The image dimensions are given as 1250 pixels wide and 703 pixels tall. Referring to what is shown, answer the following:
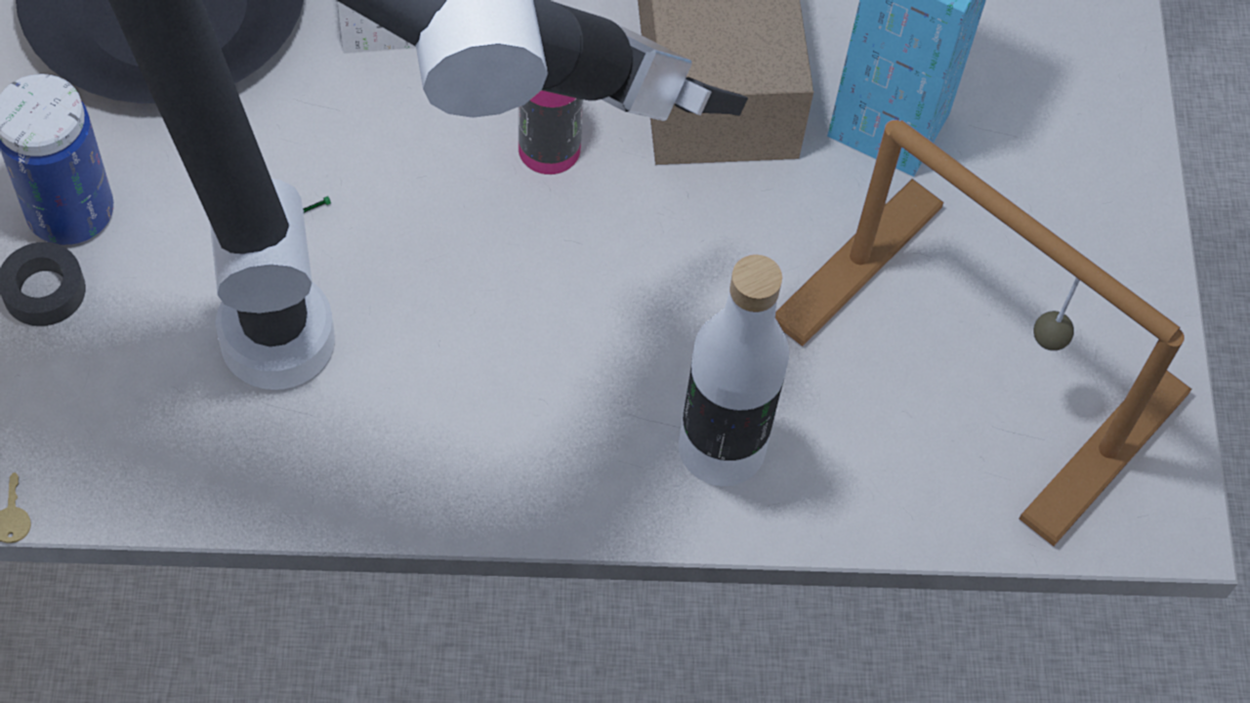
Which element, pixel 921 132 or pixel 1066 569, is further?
pixel 921 132

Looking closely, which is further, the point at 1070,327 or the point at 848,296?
the point at 848,296

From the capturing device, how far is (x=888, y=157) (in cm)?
141.2

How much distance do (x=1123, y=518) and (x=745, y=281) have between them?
36.6cm

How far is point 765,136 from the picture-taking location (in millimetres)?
1556

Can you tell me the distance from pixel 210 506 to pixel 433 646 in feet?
2.68

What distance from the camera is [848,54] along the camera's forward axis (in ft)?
4.94

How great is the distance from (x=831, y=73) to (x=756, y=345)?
0.38 metres

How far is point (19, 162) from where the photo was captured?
1426 millimetres

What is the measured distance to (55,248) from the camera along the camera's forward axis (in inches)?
58.96

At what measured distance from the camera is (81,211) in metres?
1.49

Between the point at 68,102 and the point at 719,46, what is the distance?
45.0cm

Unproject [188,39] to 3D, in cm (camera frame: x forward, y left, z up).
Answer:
(115.1, 23.4, 16.7)

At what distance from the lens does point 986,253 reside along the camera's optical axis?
1557 mm

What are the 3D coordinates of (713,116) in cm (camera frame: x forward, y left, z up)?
(152.8, -6.3, 16.7)

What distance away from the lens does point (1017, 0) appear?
65.66 inches

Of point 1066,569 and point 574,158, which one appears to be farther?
point 574,158
